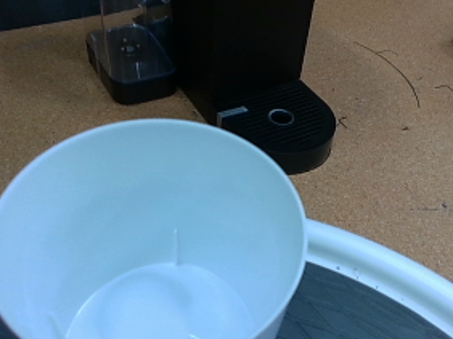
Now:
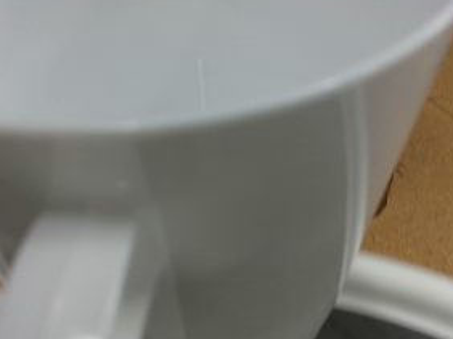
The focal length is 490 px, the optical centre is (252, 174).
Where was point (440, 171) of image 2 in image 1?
[381, 122]
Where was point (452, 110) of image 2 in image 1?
[397, 63]
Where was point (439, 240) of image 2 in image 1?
[373, 185]
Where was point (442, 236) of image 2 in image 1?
[377, 182]
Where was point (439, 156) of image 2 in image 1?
[381, 108]
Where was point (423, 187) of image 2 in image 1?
[364, 137]
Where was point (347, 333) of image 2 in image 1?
hidden
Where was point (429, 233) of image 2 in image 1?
[366, 179]
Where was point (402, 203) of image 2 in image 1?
[344, 152]
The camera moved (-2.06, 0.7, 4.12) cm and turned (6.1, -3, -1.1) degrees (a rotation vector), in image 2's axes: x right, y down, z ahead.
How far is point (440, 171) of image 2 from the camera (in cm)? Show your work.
Same point in image 1: (381, 122)
Lens distortion: small
With the camera's turn undone = (381, 122) rotated by (-6.1, 3, 1.1) degrees = (409, 177)
Shift in x = 409 - 440 = -31 px
Pixels from centre = 409 - 252 = 157 px
Depth = (focal length · move right - pixels from centre · move ahead) / shift = (490 · (-2.06) - 157 · 4.12) / (-31) = (-1009.4 - 646.84) / (-31) = -1656.24 / (-31) = 53.4 cm
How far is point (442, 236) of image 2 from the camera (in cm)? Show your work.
Same point in image 1: (377, 182)
Lens distortion: small
With the camera's turn undone = (377, 182) rotated by (-6.1, 3, 1.1) degrees = (405, 238)
Shift in x = 405 - 442 = -37 px
Pixels from centre = 405 - 252 = 153 px
Depth = (focal length · move right - pixels from centre · move ahead) / shift = (490 · (-2.06) - 153 · 4.12) / (-37) = (-1009.4 - 630.36) / (-37) = -1639.76 / (-37) = 44.3 cm
